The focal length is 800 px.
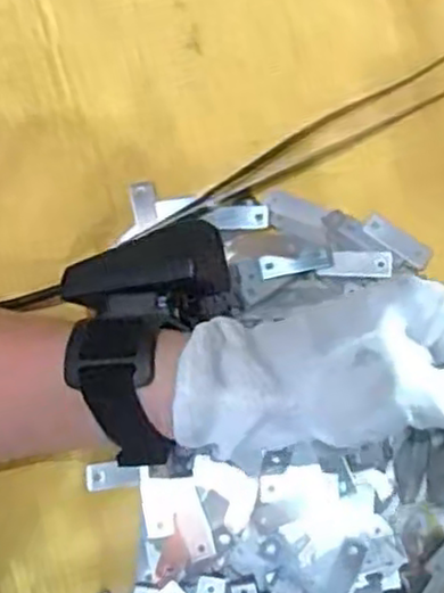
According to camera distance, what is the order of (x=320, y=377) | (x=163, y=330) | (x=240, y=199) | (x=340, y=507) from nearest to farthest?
1. (x=320, y=377)
2. (x=163, y=330)
3. (x=340, y=507)
4. (x=240, y=199)

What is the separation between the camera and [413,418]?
0.907ft

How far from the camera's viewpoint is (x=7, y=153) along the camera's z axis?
0.41 meters

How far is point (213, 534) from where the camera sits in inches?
14.14

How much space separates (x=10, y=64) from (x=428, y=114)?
0.21 m

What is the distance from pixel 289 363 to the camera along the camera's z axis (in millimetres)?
282

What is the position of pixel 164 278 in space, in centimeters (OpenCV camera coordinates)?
(-2.3, -0.7, 33.4)

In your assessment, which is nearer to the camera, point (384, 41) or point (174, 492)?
point (174, 492)

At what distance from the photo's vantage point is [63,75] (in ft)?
1.35

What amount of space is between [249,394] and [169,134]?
17.3 centimetres

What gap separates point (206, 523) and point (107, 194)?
0.17 meters

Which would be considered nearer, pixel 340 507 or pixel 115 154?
pixel 340 507

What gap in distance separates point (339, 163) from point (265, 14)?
0.08 metres

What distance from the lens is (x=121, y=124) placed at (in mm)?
408

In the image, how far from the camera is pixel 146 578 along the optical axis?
0.36 m

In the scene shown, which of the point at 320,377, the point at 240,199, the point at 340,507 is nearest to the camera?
the point at 320,377

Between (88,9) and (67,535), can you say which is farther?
(88,9)

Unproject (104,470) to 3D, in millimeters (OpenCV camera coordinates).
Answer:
(-54, 81, 370)

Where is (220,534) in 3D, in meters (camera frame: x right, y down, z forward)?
(-0.001, 0.108, 0.359)

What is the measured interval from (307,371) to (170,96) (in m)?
0.19

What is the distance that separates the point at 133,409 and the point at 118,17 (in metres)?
0.21

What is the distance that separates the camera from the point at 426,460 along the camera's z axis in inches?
12.34

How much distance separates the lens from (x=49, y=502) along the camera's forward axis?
368 millimetres
